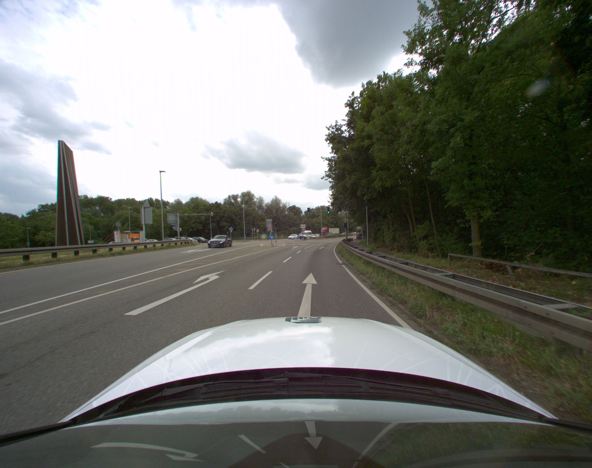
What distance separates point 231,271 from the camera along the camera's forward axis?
8.89 meters

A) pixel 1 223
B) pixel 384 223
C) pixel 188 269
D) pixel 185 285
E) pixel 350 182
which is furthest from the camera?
pixel 1 223

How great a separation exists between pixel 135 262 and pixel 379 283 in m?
12.4

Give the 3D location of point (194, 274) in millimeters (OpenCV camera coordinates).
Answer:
(-3991, 1543, 8337)

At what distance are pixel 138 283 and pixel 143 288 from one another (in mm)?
729

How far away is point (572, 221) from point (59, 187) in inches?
1585

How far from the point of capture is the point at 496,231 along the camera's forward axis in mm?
12655

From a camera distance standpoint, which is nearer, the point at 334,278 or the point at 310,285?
the point at 310,285

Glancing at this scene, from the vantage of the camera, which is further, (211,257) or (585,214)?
(211,257)

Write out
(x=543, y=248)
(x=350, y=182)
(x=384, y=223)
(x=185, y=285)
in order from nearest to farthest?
(x=185, y=285) < (x=543, y=248) < (x=350, y=182) < (x=384, y=223)

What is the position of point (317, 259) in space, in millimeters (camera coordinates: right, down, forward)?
(1100, 1636, 13748)

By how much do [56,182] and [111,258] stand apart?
19.0 meters

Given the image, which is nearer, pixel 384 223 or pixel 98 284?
pixel 98 284

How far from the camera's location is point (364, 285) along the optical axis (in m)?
6.49

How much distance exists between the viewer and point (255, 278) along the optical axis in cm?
760

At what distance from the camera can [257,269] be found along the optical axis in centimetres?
953

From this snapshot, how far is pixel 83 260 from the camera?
12.5 meters

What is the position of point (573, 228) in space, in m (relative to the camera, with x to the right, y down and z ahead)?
(9.21, -0.14, 7.47)

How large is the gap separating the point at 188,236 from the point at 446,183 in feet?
272

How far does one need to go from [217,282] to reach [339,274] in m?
4.42

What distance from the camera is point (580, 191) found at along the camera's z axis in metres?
7.32

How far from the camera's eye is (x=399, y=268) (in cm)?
595

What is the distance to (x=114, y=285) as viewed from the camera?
20.9 ft
